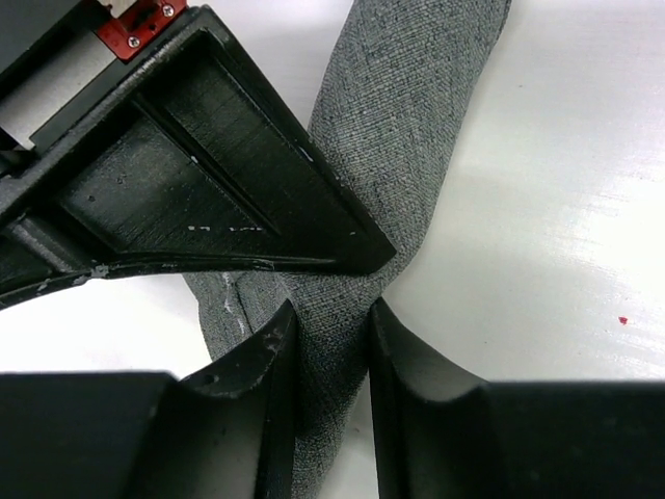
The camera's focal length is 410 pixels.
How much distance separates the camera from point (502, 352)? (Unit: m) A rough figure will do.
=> Approximately 0.13 m.
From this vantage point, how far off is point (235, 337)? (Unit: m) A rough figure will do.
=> Approximately 0.18 m.
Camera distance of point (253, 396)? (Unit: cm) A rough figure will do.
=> Approximately 6 cm.
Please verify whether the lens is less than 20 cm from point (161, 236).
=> Yes.
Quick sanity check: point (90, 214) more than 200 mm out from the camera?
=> No.
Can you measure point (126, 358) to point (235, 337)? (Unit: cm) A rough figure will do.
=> Approximately 9 cm.
